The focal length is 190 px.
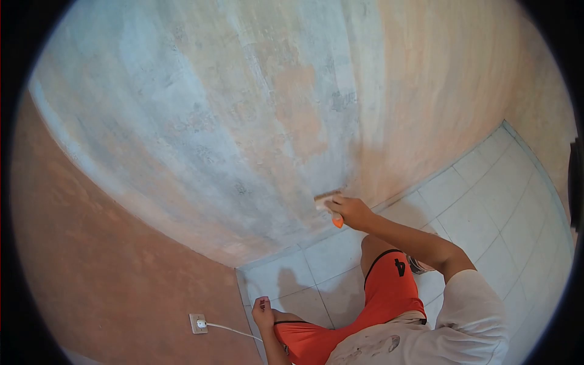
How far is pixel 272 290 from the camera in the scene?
911mm

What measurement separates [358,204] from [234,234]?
1.588ft

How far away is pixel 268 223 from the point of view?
2.360 feet

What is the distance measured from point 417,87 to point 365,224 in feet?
1.48

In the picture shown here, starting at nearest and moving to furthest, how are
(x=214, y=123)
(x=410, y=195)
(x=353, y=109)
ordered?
(x=214, y=123) < (x=353, y=109) < (x=410, y=195)

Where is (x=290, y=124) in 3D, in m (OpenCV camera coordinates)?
(-0.014, -0.143, 0.427)

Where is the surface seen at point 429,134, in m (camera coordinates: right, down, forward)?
(0.567, -0.215, 0.633)

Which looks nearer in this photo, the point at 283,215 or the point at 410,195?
the point at 283,215

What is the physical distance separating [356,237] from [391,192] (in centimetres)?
30.2

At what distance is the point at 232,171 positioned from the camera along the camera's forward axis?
47.5cm

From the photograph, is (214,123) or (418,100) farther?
(418,100)

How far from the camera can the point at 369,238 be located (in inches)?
25.85

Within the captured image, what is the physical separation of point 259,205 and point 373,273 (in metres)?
0.46

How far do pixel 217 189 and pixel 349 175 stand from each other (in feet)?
1.46

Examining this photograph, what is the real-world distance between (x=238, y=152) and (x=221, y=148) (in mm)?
45

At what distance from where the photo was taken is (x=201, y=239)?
64.8cm

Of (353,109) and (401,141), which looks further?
(401,141)

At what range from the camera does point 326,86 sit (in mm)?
376

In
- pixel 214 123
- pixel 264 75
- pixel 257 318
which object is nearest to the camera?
pixel 264 75

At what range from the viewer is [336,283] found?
2.848 feet

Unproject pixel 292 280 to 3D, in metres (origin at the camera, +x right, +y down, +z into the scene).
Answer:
(-0.025, 0.515, 0.927)

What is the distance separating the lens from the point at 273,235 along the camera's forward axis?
79.6 cm

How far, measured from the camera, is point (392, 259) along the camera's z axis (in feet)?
1.74
